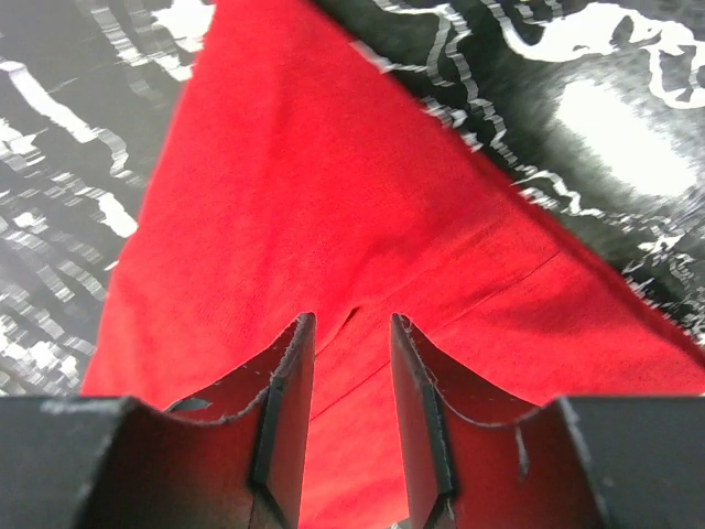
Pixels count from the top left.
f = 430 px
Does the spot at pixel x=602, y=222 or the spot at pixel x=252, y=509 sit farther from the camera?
spot at pixel x=602, y=222

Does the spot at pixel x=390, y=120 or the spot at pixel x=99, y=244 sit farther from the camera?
spot at pixel x=99, y=244

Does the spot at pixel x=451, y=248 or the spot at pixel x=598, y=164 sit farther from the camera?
spot at pixel x=451, y=248

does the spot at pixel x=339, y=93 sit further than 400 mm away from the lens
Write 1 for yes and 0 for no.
0

